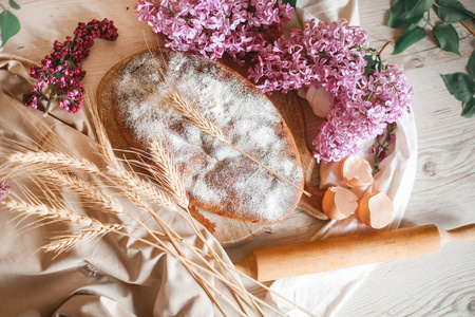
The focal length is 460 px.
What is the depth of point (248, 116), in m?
0.574
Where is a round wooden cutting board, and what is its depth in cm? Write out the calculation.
Pixel: (222, 223)
Edge pixels: (97, 103), (321, 198)
Apparent size = √((321 - 97)² + (198 - 103)²) = 243 px
Actual size ≈ 31.5 cm
Depth = focal length · actual size / apparent size = 460 · 31.5 / 243 = 59.6 cm
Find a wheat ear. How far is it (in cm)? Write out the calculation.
Pixel: (86, 190)
Edge pixels: (43, 171), (125, 211)
Apparent size = √((125 - 43)² + (211 - 171)²) = 91 px
Actual size ≈ 9.5 cm
Depth = focal length · actual size / apparent size = 460 · 9.5 / 91 = 48.0 cm
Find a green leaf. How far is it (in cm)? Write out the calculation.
Pixel: (409, 38)
Edge pixels: (393, 51), (422, 28)
Apparent size = √((422 - 393)² + (51 - 28)²) = 37 px
Actual size ≈ 5.2 cm
Depth = focal length · actual size / apparent size = 460 · 5.2 / 37 = 64.6 cm
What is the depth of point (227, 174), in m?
0.567
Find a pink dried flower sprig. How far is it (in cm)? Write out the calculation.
Pixel: (68, 67)
Edge pixels: (36, 108), (103, 19)
Apparent size = √((103 - 36)² + (108 - 19)²) = 111 px
Actual size ≈ 13.8 cm
Depth = focal length · actual size / apparent size = 460 · 13.8 / 111 = 57.2 cm
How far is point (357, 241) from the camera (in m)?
0.590
